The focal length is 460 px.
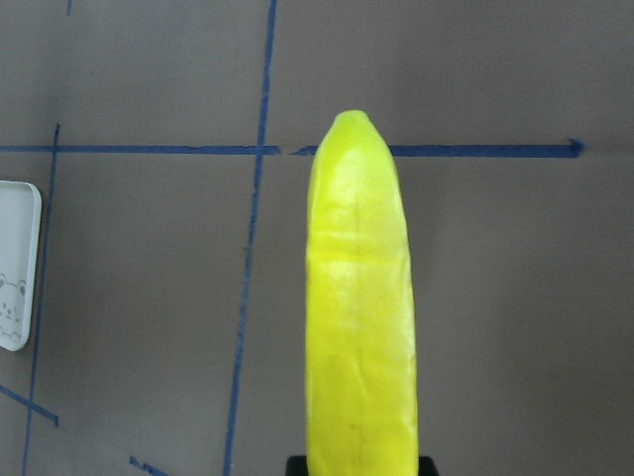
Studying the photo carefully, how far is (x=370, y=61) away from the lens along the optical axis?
43.9cm

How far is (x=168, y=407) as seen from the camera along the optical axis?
0.56 meters

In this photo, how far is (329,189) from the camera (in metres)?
0.15

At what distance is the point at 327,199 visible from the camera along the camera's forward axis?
146 millimetres

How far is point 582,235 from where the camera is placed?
13.57 inches

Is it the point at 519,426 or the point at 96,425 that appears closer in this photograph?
the point at 519,426

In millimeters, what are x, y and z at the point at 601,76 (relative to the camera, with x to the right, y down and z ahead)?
(213, -120, 342)

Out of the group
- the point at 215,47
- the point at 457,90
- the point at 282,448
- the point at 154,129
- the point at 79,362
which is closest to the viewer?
the point at 457,90

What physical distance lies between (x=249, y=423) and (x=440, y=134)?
35.6cm

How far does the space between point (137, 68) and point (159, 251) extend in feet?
0.82

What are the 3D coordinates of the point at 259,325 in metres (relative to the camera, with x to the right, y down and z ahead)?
(-0.064, 0.096, 0.493)

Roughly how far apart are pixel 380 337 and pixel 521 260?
27.4 centimetres

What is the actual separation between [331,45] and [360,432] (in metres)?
0.42

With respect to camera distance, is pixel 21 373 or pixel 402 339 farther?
pixel 21 373

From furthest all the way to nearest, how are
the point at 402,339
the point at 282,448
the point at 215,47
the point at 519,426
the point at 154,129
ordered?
the point at 154,129
the point at 215,47
the point at 282,448
the point at 519,426
the point at 402,339

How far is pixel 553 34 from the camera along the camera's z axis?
360 mm

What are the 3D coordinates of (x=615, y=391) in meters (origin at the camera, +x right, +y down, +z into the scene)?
(0.215, 0.112, 0.330)

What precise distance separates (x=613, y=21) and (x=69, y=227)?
69.4 centimetres

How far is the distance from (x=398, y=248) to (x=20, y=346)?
78.4 cm

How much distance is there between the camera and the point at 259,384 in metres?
0.49

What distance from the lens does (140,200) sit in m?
0.60

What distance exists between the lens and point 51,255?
69.9cm
